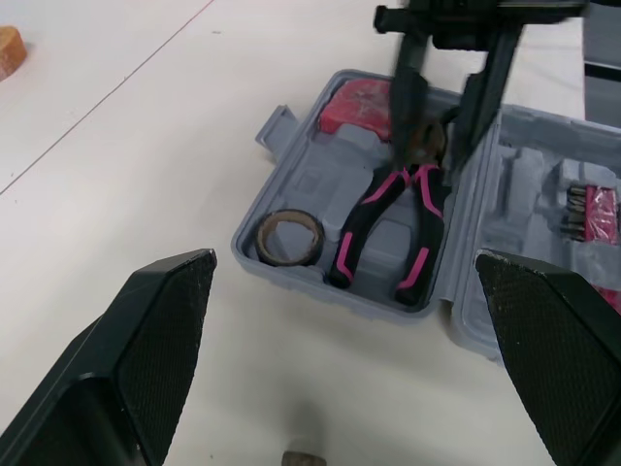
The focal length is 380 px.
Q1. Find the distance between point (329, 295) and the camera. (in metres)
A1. Somewhere near 0.208 metres.

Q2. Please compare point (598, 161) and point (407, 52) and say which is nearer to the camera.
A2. The nearer one is point (407, 52).

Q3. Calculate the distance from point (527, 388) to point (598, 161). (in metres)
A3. 0.265 metres or so.

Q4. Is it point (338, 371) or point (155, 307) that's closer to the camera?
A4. Point (155, 307) is nearer.

